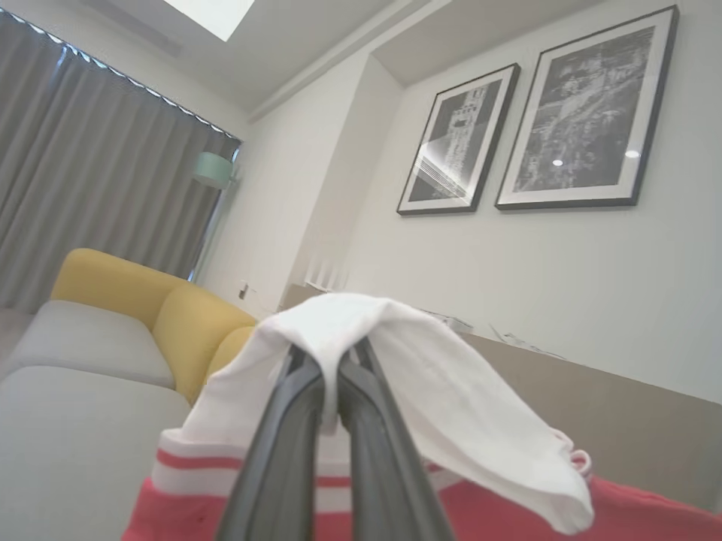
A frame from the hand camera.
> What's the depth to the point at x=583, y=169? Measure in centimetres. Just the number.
115.7
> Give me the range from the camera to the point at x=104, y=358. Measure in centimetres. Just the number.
130.0
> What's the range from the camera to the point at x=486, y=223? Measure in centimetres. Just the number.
138.0
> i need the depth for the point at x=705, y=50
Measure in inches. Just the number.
41.1
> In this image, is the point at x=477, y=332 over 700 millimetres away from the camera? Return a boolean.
True
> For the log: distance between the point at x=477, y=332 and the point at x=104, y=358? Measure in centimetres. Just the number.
137.3
